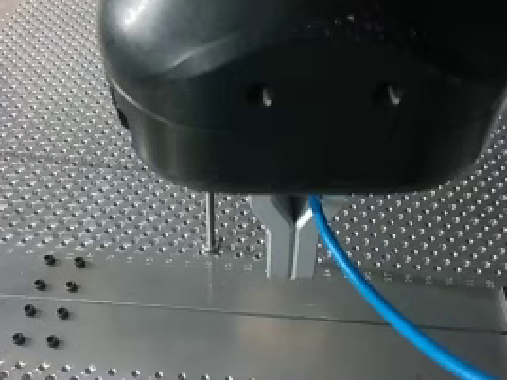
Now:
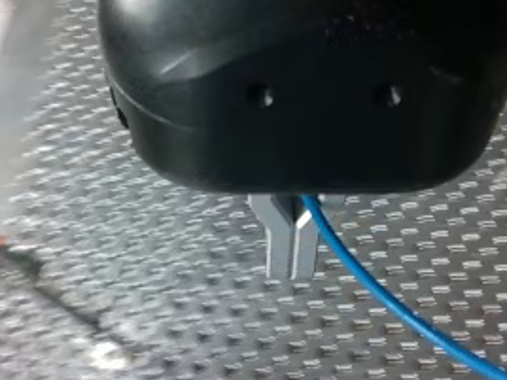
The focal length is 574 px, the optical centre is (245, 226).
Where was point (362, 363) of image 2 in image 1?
out of view
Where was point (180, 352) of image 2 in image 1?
out of view
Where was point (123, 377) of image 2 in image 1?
out of view
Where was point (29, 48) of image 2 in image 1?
out of view
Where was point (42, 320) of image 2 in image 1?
out of view
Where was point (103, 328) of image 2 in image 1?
out of view
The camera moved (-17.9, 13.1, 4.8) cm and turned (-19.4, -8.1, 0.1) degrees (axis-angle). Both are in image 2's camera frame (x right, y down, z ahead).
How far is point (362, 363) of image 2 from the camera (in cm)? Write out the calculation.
Match in image 1: out of view, so can't triangulate
Depth by eye ≈ 36.4 cm
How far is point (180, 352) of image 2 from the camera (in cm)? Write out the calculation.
Match in image 1: out of view, so can't triangulate
Depth by eye ≈ 37.7 cm
